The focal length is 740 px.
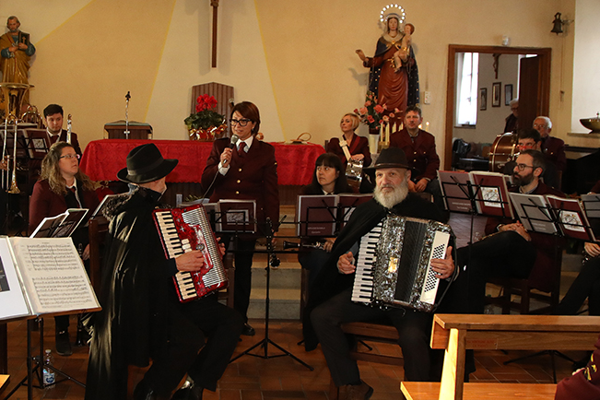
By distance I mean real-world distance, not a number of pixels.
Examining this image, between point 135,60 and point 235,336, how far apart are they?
7.69m

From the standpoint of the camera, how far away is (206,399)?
4.32 metres

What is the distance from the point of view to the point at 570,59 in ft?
37.0

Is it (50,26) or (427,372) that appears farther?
(50,26)

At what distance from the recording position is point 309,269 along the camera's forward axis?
5.10 meters

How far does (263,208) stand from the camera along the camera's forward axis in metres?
5.76

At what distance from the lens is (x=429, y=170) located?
876 cm

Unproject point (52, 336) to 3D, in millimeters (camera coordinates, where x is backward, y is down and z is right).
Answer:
(-5363, 1029, -1856)

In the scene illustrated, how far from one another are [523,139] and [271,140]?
4349 millimetres

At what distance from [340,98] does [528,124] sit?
2.95 metres

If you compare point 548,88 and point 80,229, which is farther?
point 548,88

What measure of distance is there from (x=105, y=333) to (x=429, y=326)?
5.93 ft

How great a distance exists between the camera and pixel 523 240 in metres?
5.54

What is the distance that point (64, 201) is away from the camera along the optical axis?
5048 mm

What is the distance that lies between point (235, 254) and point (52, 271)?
2.76 m

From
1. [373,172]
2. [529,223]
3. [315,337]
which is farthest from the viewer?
[373,172]

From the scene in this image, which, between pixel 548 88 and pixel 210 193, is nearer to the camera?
pixel 210 193

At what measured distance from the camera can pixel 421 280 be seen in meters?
4.17

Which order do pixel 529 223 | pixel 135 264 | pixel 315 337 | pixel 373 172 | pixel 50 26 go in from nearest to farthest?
pixel 135 264 → pixel 315 337 → pixel 529 223 → pixel 373 172 → pixel 50 26

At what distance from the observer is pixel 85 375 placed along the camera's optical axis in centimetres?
457

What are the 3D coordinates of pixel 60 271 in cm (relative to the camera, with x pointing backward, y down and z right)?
(-260, 26, -87)

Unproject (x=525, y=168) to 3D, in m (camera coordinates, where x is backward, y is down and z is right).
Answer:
(-6.17, -0.26, 1.78)

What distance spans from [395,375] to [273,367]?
2.61ft
